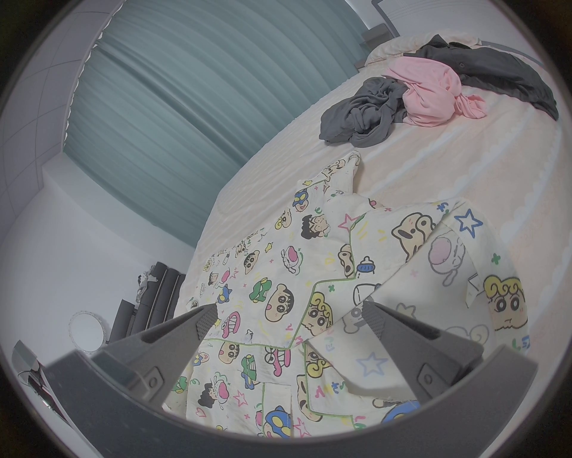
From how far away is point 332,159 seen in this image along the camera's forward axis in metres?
0.328

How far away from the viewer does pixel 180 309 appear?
51.1 centimetres

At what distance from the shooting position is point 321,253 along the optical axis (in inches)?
8.15

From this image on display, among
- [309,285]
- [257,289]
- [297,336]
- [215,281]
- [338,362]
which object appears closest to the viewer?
[338,362]

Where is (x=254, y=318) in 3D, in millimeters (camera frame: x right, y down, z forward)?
(-49, 140, 222)

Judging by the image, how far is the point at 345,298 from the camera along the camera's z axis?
15.1 centimetres

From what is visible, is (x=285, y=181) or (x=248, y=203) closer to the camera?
(x=285, y=181)

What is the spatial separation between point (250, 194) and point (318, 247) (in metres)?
0.449

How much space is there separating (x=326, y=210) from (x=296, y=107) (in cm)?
139.2

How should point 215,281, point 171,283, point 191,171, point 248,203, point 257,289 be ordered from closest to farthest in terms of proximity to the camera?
1. point 257,289
2. point 215,281
3. point 248,203
4. point 191,171
5. point 171,283

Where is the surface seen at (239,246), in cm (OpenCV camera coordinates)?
(-12.4, 4.4, 40.6)

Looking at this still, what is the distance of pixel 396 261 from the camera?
130mm

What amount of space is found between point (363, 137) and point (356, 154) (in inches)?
2.01

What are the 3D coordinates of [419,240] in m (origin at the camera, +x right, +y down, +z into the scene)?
(0.125, 0.010, 0.117)

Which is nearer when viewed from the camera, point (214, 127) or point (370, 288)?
point (370, 288)

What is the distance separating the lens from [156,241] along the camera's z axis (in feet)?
5.854

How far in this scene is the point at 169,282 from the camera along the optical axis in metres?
1.654

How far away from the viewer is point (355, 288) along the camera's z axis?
0.488ft

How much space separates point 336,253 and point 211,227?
757mm

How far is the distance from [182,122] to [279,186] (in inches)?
56.79

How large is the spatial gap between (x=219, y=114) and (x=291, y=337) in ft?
5.223

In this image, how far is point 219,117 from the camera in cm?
112.7

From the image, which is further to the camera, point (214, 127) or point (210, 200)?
point (210, 200)
